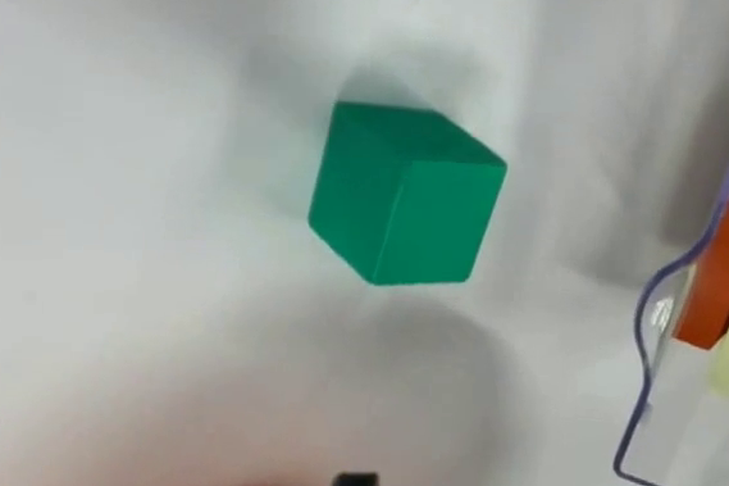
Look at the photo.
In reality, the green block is 4.0 centimeters wide.
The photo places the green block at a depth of 19.5 centimeters.
